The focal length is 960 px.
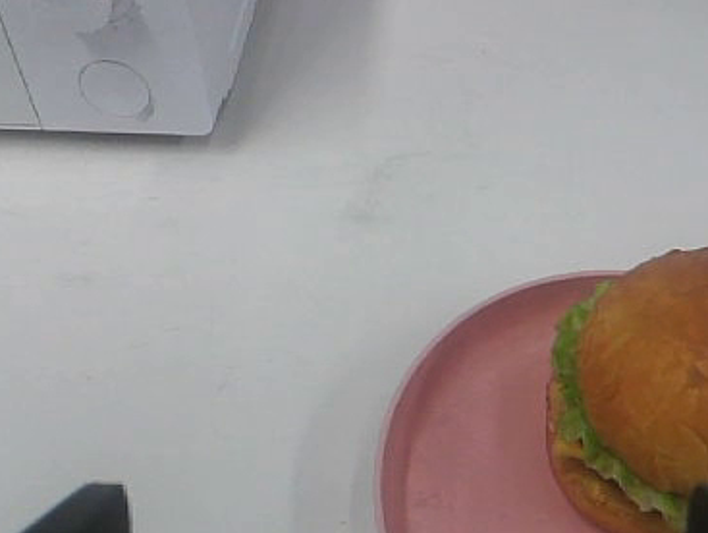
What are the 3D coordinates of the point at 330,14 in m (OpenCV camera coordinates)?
(-0.014, -0.162, 0.630)

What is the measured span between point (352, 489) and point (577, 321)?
0.12 meters

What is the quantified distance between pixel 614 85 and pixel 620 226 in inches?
4.63

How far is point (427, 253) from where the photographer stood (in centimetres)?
48.5

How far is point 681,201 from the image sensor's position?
50.2cm

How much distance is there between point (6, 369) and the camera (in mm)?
448

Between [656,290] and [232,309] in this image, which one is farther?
[232,309]

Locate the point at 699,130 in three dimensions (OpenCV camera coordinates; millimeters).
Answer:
(196, -77, 540)

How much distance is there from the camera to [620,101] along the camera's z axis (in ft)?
1.84

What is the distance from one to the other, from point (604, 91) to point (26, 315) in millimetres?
343

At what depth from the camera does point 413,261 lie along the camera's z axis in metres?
0.48

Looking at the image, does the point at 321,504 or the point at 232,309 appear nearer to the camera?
the point at 321,504

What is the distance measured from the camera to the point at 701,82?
1.868 feet

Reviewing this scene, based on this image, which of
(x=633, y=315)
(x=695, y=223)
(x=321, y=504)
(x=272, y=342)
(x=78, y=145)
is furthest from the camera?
(x=78, y=145)

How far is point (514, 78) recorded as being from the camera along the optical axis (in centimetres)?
57.8

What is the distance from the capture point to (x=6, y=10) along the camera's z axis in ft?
1.58

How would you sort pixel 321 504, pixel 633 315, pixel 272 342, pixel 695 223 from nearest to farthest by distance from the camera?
pixel 633 315, pixel 321 504, pixel 272 342, pixel 695 223

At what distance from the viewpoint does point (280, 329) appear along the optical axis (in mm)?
457

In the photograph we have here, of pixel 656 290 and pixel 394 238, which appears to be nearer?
pixel 656 290

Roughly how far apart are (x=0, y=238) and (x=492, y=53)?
0.30 m

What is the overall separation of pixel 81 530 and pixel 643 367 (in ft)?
0.84

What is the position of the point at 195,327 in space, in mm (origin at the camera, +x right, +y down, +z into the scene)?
(-75, 29, 460)
